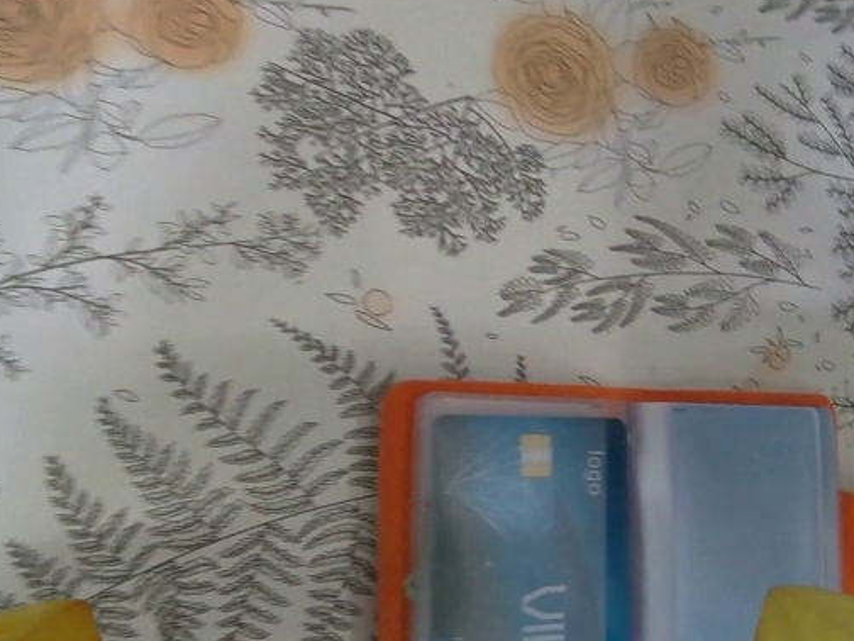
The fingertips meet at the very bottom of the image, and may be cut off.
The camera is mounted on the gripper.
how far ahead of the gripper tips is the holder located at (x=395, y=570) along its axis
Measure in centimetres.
5.8
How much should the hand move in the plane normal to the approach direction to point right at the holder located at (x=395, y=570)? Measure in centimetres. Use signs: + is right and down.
(-0.7, 4.1)
